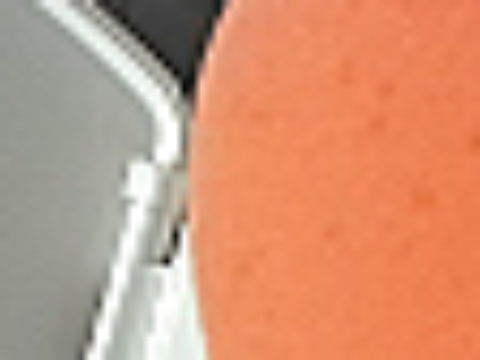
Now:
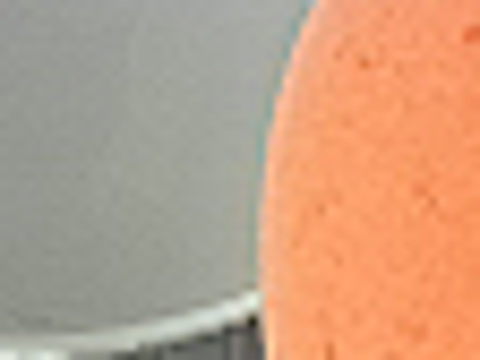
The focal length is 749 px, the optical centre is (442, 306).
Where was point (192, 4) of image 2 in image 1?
out of view
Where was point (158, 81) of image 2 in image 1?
out of view
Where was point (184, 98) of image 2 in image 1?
out of view
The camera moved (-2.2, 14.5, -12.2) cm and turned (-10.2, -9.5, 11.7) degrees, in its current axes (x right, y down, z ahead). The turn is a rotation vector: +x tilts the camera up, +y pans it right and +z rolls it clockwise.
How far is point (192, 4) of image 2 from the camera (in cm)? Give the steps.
In image 1: out of view, so can't triangulate
Depth by eye ≈ 46.3 cm
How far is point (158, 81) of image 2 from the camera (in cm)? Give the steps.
In image 1: out of view, so can't triangulate
Depth by eye ≈ 47.0 cm
